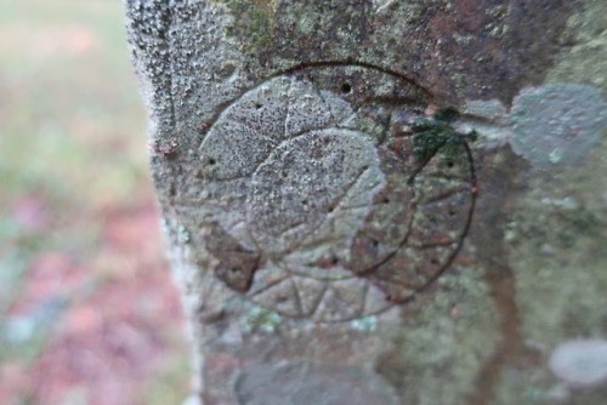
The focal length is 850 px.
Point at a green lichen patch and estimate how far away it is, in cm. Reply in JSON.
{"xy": [438, 135], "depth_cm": 31.1}
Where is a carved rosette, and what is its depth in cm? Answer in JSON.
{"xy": [330, 194], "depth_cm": 32.8}
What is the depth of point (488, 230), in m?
0.335
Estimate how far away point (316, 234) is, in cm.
33.8
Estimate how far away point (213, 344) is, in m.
0.374
